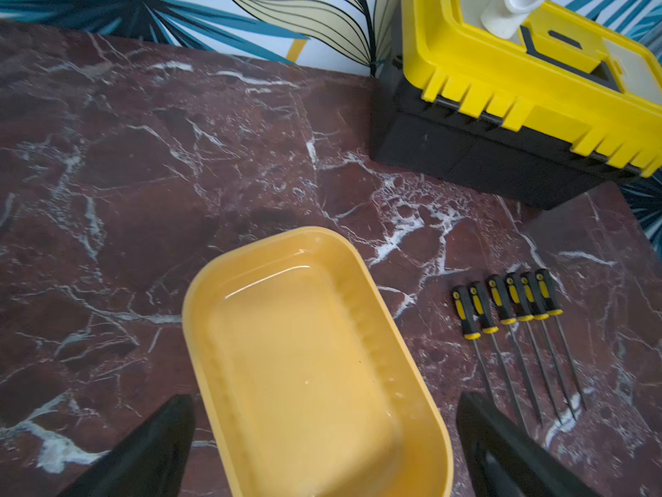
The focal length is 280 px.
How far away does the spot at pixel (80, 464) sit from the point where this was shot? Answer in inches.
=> Estimated at 8.3 in.
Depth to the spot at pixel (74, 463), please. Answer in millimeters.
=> Depth: 210 mm.
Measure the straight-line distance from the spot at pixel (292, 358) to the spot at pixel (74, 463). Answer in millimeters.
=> Roughly 182 mm in a straight line.
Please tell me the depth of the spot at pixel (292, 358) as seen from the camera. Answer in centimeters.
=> It's roughly 27.9 cm from the lens.
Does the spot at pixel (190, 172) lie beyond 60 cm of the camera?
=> No
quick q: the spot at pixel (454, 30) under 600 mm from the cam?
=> Yes
